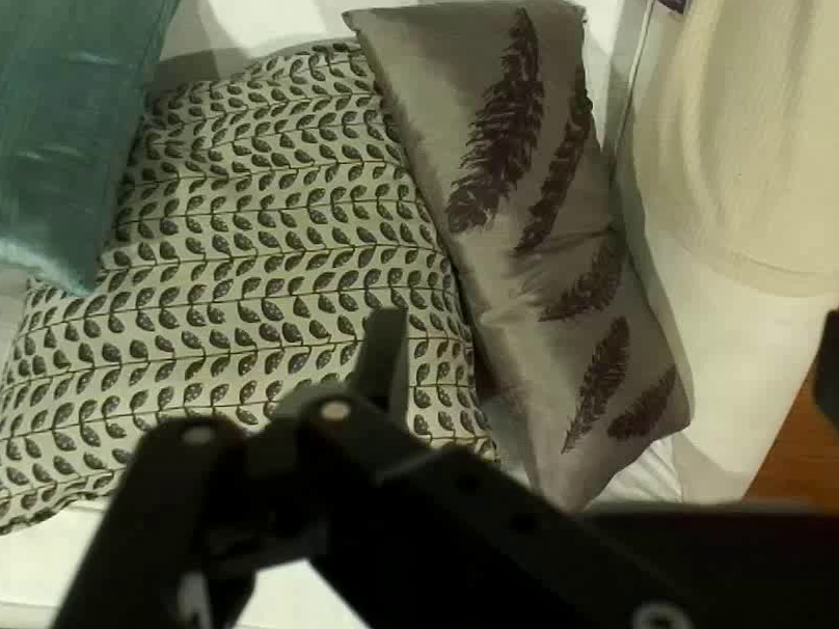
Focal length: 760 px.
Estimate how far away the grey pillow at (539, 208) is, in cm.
72.2
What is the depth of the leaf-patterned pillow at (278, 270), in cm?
64.4
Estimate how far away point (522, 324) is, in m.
0.695
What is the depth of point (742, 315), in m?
0.783
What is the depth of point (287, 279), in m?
0.635
